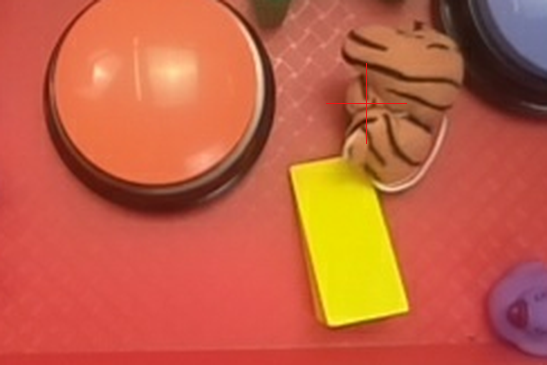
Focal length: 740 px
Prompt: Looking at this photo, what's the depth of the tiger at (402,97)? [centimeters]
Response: Maybe 26.1cm.

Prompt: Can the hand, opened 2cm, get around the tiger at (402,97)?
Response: nope

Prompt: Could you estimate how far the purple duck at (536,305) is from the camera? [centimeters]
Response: It's 27.7cm away.

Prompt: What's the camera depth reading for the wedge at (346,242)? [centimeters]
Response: 27.8cm, roughly.

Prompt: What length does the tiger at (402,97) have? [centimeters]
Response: My estimate is 5.9cm.

